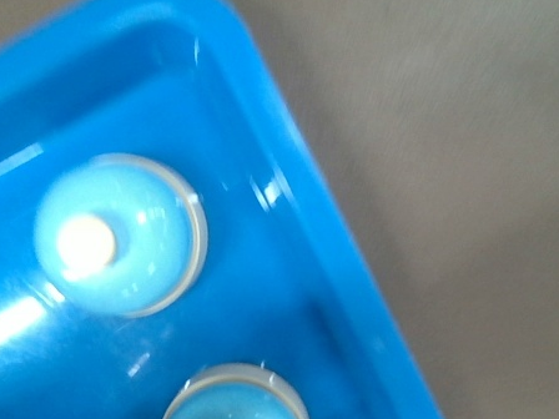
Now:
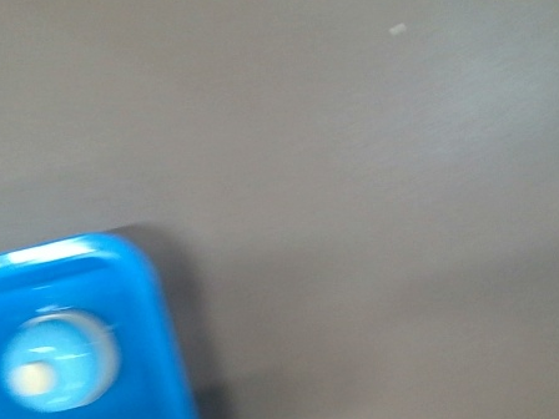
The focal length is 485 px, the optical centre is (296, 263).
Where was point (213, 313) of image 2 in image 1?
[352, 113]
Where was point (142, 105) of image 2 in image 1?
out of view
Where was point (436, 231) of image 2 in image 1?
out of view
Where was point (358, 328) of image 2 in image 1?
out of view
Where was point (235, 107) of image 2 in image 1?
out of view
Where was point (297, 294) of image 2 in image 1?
[478, 47]
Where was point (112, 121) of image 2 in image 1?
out of view
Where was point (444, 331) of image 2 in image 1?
out of view
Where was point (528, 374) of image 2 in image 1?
out of view
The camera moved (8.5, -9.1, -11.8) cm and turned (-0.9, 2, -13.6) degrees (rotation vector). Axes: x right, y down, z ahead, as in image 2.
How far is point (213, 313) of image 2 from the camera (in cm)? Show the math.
In image 1: (352, 113)
Lens distortion: small
With the camera's turn undone = (352, 113) rotated by (0.9, -2, 13.6) degrees = (370, 121)
Shift in y = 121 − 313 = -192 px
Pixels from centre = 121 − 263 = -142 px
Depth = (focal length × move down − pixels from centre × move ahead) ÷ shift = (485 × (-9.1) − (-142) × (-11.8)) ÷ (-192) = (-4413.5 − 1675.6) ÷ (-192) = -6089.1 ÷ (-192) = 31.7 cm
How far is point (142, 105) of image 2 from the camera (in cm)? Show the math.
In image 1: out of view, so can't triangulate
Depth ≈ 30.1 cm
